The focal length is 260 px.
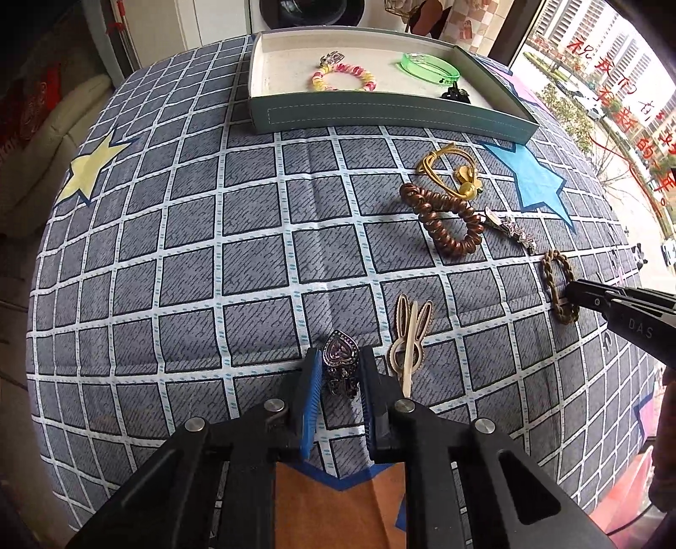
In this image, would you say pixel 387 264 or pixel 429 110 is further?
pixel 429 110

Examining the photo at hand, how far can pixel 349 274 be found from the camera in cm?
14.3

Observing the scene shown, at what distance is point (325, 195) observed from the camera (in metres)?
0.16

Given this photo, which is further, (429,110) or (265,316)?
(429,110)

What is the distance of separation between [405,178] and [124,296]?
207 mm

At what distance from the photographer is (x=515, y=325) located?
0.470 feet

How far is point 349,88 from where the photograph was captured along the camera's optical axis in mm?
196

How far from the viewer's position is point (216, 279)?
0.443ft

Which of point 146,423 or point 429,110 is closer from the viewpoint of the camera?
point 146,423

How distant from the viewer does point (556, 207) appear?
0.609 feet

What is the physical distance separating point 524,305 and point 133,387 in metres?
0.26

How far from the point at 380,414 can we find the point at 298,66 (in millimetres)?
324

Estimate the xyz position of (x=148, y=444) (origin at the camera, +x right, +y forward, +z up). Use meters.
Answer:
(-0.113, 0.101, -0.091)

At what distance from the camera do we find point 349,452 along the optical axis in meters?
0.12

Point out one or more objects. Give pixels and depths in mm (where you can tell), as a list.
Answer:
- teal tray (380, 116): 175 mm
- green bangle (430, 68)
- beige rabbit-shaped clip (409, 338): 135 mm
- dark heart-shaped clip (339, 363): 124 mm
- pink-yellow bead bracelet (344, 78)
- black clip (453, 93): 197 mm

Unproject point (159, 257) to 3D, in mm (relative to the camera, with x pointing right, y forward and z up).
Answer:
(-116, 136, 20)

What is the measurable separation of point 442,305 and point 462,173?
108mm

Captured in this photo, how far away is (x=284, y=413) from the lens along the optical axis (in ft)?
0.24
